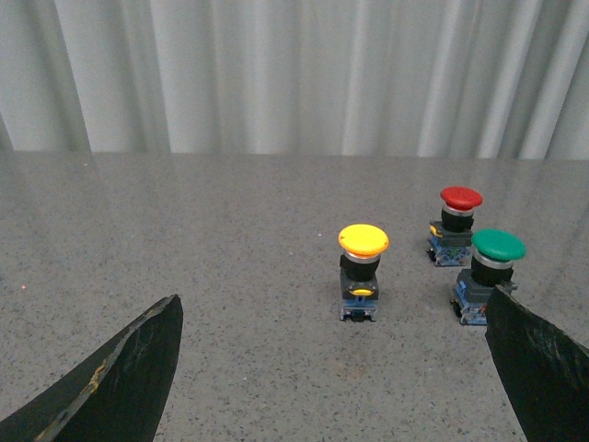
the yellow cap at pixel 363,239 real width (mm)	37
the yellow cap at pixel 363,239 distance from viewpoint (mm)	285
